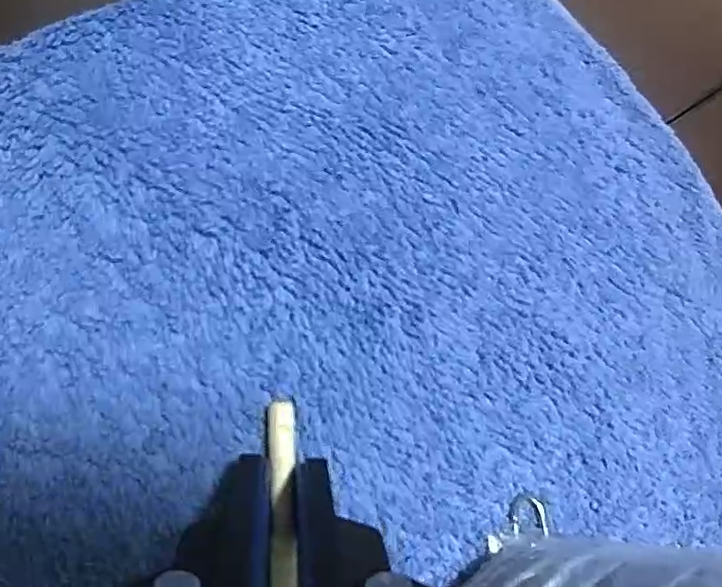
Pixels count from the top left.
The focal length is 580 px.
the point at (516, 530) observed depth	14.7 cm.
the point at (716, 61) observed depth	68.0 cm.
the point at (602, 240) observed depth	20.2 cm.
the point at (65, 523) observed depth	9.8 cm.
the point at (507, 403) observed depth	15.8 cm.
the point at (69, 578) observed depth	9.5 cm.
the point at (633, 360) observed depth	19.0 cm.
